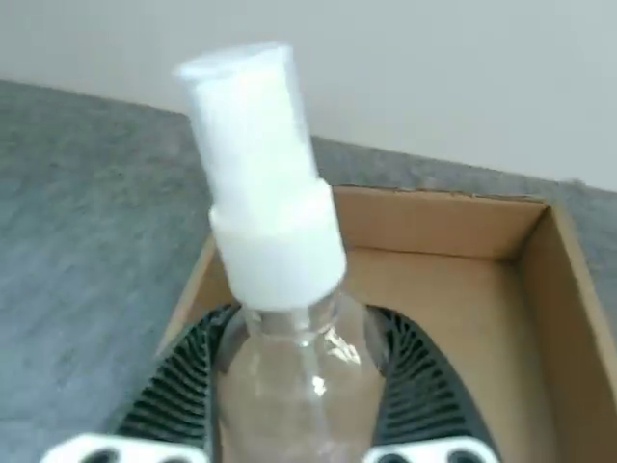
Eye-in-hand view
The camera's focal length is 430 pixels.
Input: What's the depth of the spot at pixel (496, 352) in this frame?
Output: The depth is 18.8 cm.
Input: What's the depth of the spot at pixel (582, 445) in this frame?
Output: The depth is 14.5 cm.
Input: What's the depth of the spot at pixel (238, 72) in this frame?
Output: The depth is 7.1 cm.
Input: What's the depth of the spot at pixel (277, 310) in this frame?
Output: The depth is 8.6 cm.
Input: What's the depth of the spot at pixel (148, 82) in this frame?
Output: The depth is 36.3 cm.
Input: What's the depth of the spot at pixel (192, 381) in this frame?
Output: The depth is 9.0 cm.
